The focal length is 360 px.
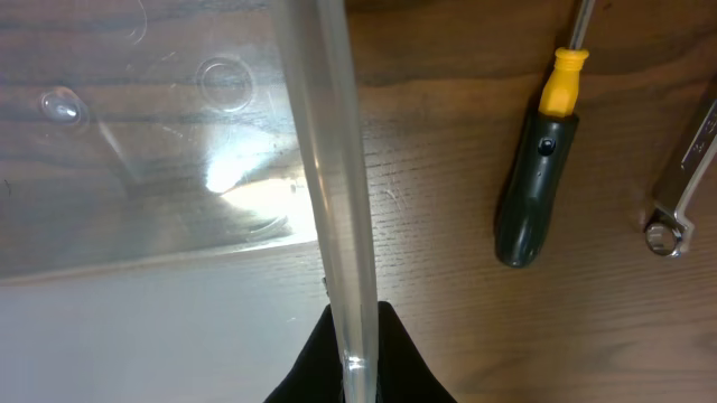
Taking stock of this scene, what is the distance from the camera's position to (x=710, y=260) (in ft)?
0.689

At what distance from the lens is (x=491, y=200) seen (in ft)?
0.571

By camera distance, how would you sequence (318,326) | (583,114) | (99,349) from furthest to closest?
(99,349) > (583,114) > (318,326)

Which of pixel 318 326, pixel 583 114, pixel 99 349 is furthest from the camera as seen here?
pixel 99 349

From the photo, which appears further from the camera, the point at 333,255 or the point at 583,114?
the point at 333,255

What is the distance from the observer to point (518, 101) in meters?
0.147

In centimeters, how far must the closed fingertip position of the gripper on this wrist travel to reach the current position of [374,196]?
8.2

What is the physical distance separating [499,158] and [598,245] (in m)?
0.089

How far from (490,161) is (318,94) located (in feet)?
0.265

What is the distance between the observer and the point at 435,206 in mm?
174

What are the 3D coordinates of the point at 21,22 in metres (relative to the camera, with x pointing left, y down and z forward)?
(0.110, -0.058, 0.119)

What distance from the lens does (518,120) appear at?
151 mm

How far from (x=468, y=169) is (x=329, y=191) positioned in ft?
0.207

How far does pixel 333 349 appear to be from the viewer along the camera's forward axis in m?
0.070

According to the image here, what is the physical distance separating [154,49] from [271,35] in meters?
0.042

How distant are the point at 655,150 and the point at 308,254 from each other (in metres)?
0.169

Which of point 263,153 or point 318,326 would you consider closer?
point 318,326

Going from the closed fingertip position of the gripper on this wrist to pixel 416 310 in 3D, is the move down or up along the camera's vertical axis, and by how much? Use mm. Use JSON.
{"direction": "down", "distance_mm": 31}

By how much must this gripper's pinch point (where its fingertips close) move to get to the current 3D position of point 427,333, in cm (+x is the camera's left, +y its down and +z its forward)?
(-4.6, 4.9, 13.4)

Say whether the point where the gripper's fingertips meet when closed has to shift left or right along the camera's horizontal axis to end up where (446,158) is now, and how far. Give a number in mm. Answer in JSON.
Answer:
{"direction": "right", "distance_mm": 40}

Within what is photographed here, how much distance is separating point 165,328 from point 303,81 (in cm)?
16.1

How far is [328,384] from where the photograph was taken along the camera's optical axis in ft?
0.206

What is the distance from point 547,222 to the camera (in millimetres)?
159

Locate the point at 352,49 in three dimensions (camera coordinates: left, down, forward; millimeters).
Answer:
(1, -54, 132)

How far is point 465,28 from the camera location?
0.130 metres

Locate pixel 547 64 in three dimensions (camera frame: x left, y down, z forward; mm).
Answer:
(-74, -52, 139)

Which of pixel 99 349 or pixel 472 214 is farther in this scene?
pixel 99 349
